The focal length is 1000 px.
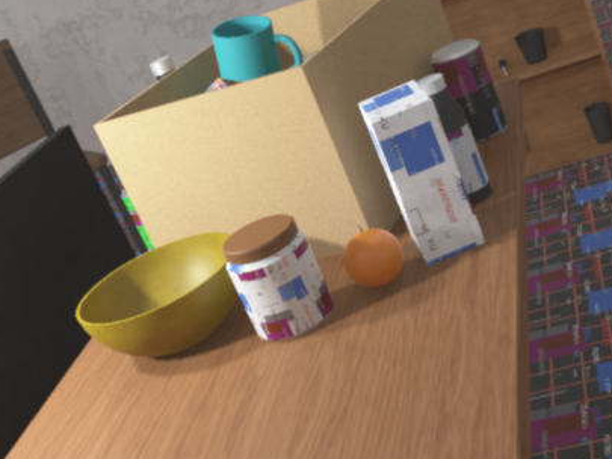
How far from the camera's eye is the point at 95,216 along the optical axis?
166.4cm

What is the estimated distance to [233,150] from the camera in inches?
44.45

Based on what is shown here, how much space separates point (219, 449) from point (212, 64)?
690mm

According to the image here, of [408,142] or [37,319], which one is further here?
[37,319]

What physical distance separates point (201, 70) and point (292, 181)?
13.40 inches

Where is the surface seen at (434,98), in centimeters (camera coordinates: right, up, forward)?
(13.9, 14.1, 107.7)

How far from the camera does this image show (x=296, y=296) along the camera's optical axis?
97.3cm

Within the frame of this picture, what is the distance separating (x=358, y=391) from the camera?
853 millimetres

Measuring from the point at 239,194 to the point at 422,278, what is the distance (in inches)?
10.42

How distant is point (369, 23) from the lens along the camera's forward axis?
1.180 metres

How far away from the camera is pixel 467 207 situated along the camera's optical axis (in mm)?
999

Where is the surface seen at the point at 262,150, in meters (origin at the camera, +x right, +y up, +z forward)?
(-0.049, 0.088, 1.112)

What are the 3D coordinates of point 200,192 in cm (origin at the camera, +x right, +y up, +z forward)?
(-12.4, 4.4, 118.1)

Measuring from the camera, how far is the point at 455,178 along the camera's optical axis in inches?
38.90

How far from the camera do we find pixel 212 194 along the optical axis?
3.852 ft

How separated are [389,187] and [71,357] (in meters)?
0.602

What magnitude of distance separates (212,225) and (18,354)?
37.6 cm

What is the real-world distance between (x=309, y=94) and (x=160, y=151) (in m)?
0.219

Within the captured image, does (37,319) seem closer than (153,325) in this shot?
No

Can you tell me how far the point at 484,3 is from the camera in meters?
2.757
